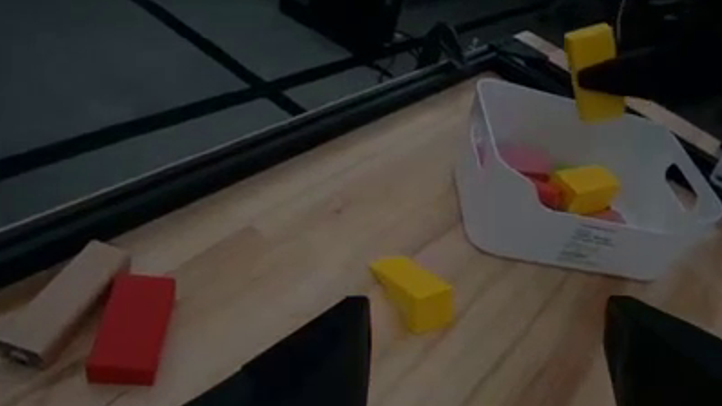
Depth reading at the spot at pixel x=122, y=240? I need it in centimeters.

38.0 centimeters

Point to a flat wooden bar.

x=64, y=305

